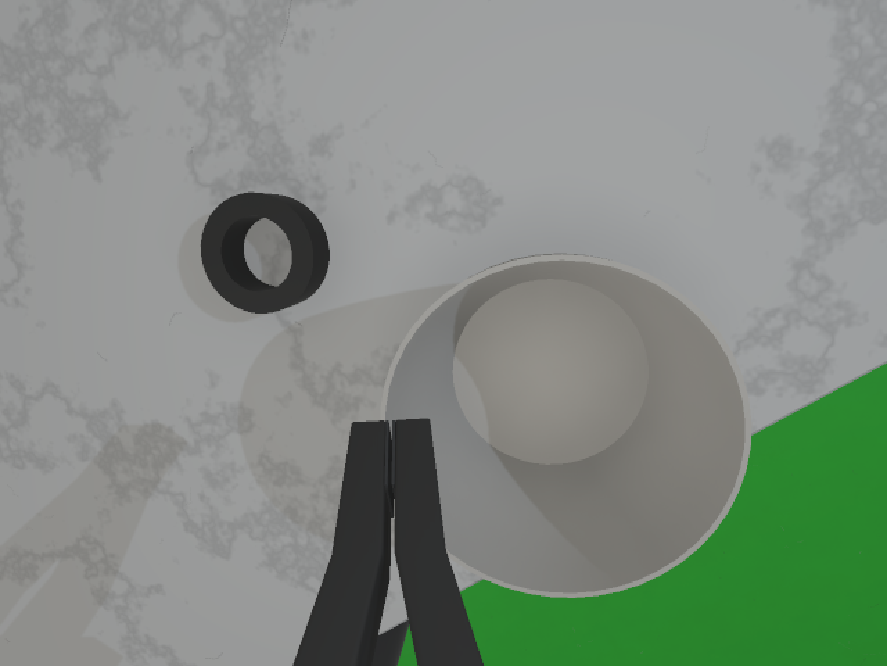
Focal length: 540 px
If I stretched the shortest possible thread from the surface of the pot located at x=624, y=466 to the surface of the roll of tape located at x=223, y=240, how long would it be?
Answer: 5.9 cm
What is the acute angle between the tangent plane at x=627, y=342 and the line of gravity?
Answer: 90 deg
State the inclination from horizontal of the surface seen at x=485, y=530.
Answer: 83 deg
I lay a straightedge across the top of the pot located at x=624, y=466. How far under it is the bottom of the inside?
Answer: 6.9 cm
